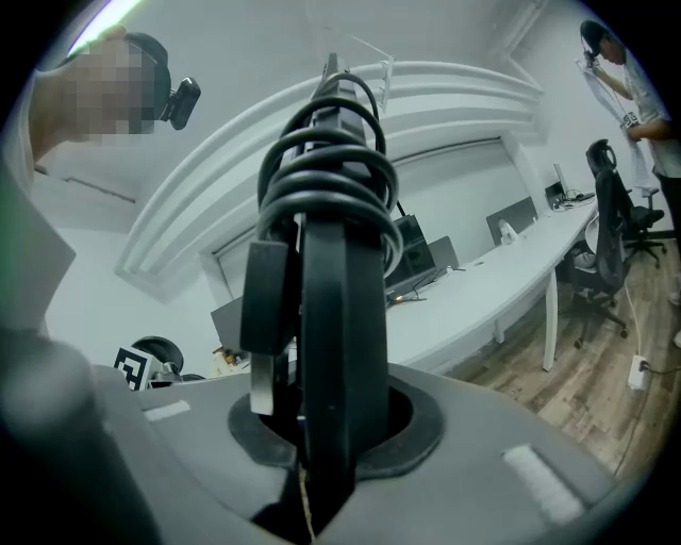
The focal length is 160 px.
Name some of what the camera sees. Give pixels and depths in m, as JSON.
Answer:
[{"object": "desk", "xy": [479, 303], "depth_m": 0.523}]

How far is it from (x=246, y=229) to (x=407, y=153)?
1599 mm

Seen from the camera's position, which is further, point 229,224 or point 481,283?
point 229,224

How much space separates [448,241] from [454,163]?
3.201ft

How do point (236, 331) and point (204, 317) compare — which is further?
point (204, 317)

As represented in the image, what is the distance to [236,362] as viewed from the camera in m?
1.030

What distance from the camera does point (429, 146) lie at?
1154 mm

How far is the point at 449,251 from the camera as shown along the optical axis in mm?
985

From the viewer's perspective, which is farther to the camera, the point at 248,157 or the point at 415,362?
the point at 248,157

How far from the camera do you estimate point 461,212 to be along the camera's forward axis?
4.034 feet

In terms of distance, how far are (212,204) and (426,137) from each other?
72.55 inches

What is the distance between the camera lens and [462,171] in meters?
1.208

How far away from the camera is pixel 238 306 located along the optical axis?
0.999 m

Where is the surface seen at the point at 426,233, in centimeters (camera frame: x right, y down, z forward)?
(72.8, -34.7, 127.2)

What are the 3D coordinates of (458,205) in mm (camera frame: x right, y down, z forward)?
(1074, -627, 1230)

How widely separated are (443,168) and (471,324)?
1.506 metres

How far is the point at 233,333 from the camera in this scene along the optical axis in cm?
100.9

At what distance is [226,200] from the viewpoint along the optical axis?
1.050 meters
